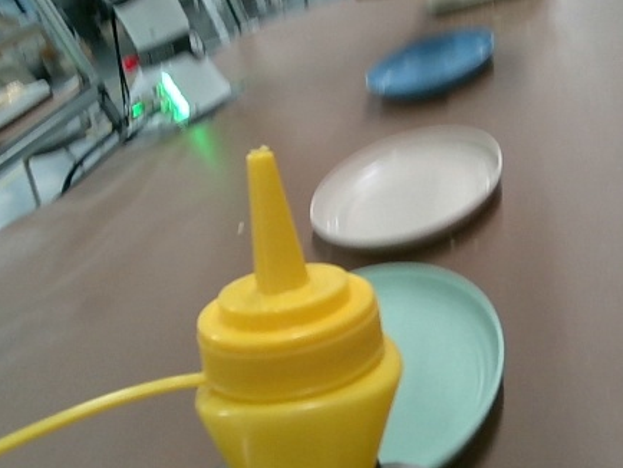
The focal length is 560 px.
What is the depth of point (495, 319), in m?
0.363
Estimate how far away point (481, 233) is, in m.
0.487
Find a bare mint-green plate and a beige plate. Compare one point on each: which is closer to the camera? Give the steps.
Bare mint-green plate: pixel (448, 352), depth ≈ 38.2 cm
Beige plate: pixel (405, 187), depth ≈ 56.3 cm
Compare the depths: 38.2 < 56.3
Answer: bare mint-green plate
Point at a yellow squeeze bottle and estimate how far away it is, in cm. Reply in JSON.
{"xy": [294, 395], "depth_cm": 10.2}
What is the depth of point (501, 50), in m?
0.831
